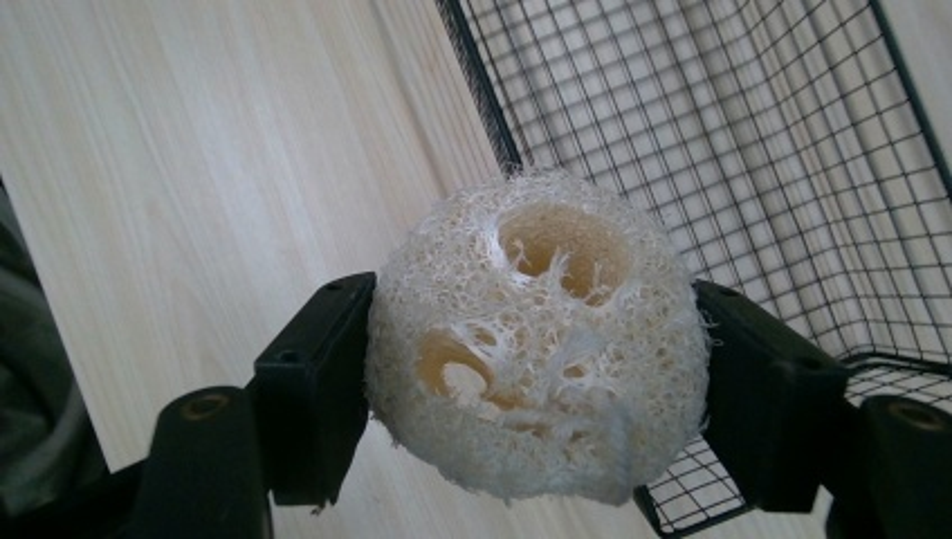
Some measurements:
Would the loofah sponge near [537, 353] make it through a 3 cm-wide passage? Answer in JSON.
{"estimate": false}

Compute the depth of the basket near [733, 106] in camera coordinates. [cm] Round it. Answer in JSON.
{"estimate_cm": 25}

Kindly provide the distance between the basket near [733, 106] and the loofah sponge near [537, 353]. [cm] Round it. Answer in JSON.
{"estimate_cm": 24}

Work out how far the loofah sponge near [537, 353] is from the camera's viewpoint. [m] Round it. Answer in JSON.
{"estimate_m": 0.08}

